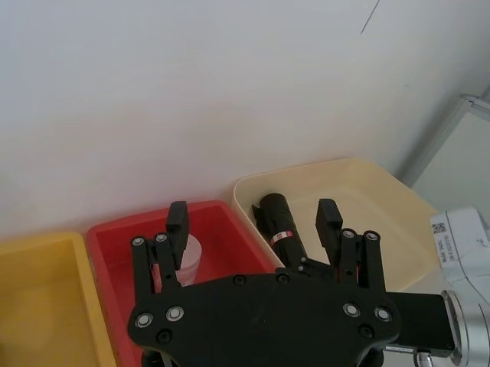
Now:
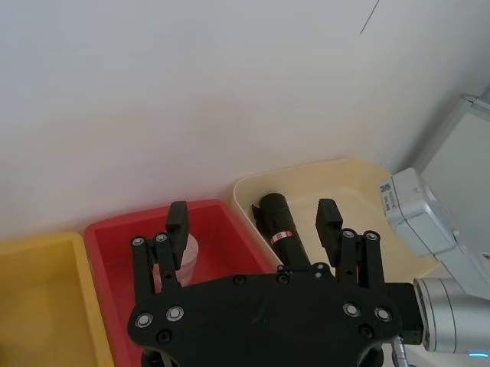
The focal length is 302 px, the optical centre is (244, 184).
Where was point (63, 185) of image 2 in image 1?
[64, 185]
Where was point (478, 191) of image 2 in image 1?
[478, 191]
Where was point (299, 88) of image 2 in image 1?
[299, 88]
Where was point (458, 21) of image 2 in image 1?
[458, 21]
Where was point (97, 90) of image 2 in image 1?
[98, 91]
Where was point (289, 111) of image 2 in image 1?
[289, 111]
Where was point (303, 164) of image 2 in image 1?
[303, 164]
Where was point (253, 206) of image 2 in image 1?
[254, 206]
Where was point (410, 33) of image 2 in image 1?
[410, 33]
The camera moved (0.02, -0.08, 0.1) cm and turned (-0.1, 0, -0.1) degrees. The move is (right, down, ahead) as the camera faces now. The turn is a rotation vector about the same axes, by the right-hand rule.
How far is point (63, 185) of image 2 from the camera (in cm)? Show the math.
In image 1: (64, 185)
Lens distortion: small
Corrected for the turn = (64, 185) rotated by (0.1, 0, 0.1) degrees = (64, 184)
Disparity in x = 64 - 63 = 1 px, too small to triangulate
Estimated depth ~ 30.5 cm
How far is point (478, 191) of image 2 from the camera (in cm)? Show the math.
In image 1: (478, 191)
Lens distortion: small
Corrected for the turn = (478, 191) rotated by (0.1, 0, 0.1) degrees = (478, 191)
Disparity in x = 478 - 478 = 0 px, too small to triangulate
Estimated depth ~ 88.2 cm
